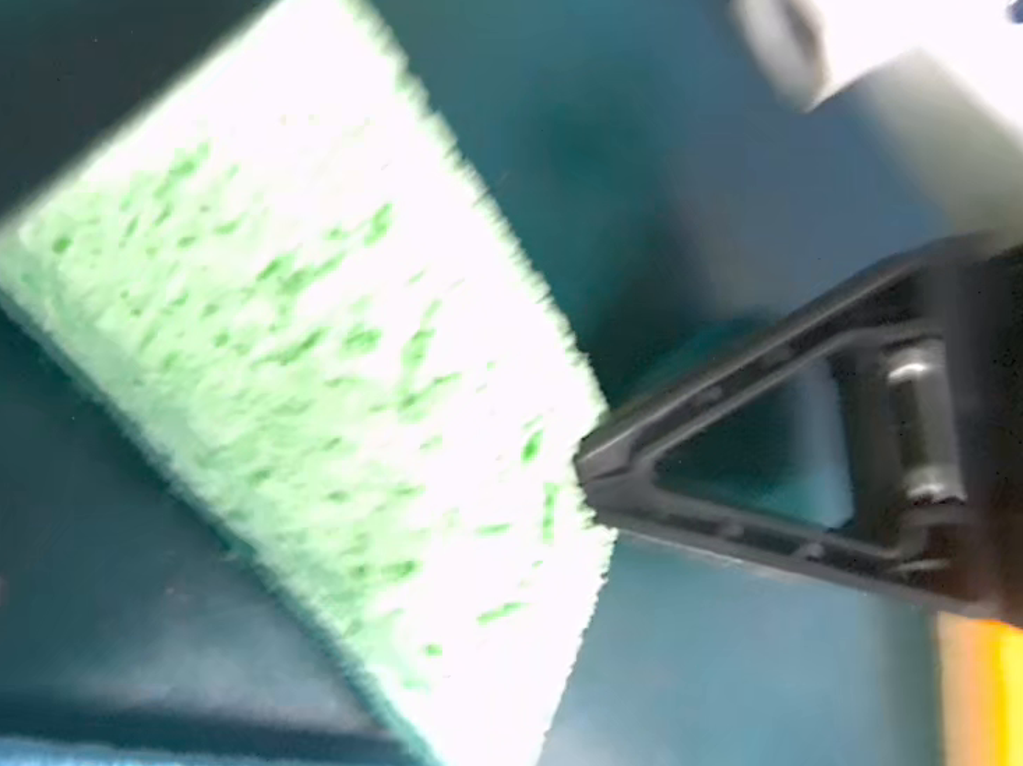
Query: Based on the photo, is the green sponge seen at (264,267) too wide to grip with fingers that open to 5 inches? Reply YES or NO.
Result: NO
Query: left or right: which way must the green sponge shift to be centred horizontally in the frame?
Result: Right
